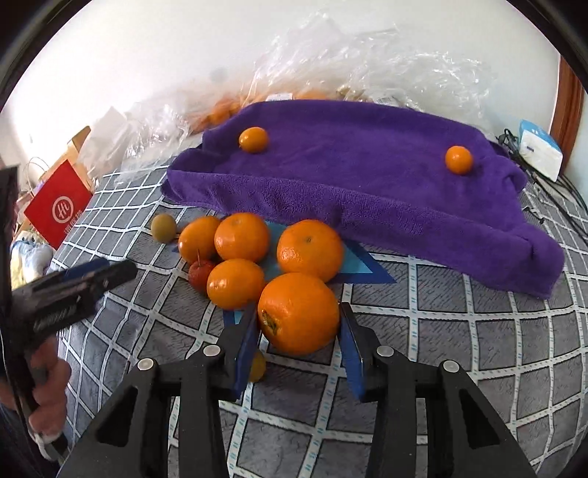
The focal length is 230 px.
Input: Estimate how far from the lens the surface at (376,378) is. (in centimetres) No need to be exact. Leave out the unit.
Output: 6
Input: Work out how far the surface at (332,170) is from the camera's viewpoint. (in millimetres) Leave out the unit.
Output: 205
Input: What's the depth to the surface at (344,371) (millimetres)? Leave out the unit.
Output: 106
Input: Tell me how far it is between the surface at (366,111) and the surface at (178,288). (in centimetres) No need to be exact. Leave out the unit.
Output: 29
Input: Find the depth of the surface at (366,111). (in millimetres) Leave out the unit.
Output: 248
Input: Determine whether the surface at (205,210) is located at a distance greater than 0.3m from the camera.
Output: No
